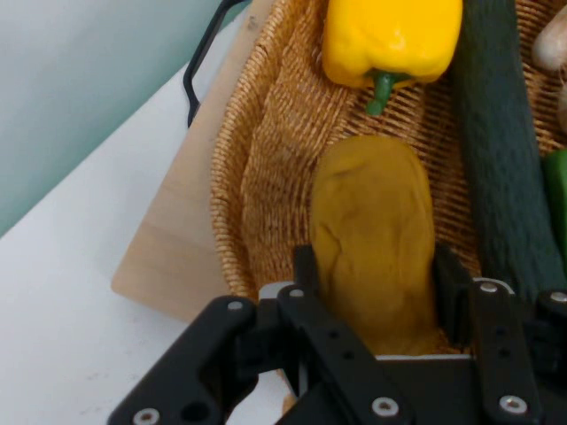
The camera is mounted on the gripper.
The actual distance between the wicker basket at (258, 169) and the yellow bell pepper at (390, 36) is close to 4 inches.
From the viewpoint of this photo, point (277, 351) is 6 inches away.
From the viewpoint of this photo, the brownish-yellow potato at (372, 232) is 7 inches away.
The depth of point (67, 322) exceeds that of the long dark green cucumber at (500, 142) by 2 inches.
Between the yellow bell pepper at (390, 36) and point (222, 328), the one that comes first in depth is point (222, 328).
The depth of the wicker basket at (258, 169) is 11 inches.
